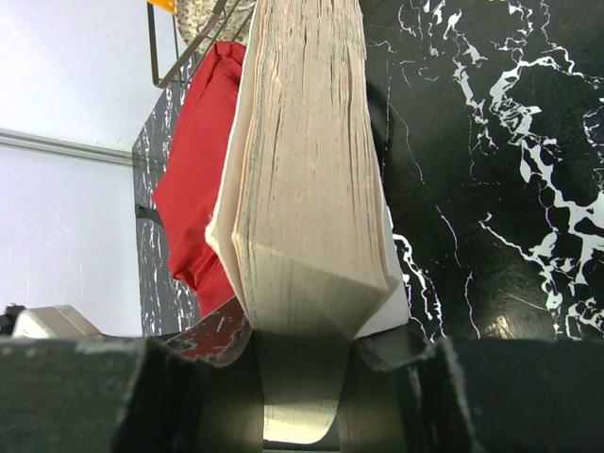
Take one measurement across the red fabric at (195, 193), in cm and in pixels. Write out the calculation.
Physical span ≈ 30.6 cm
Edges: (191, 288), (202, 61)
Apparent span = sqrt((202 - 191)^2 + (288 - 61)^2) = 227 px
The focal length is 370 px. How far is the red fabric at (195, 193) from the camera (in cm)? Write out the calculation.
Depth = focal length * physical span / apparent span = 370 * 30.6 / 227 = 49.9 cm
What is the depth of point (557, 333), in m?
0.23
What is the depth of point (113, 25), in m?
0.68
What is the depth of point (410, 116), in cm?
33.1
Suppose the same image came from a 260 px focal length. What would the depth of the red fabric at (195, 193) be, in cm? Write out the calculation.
Depth = focal length * physical span / apparent span = 260 * 30.6 / 227 = 35.0 cm
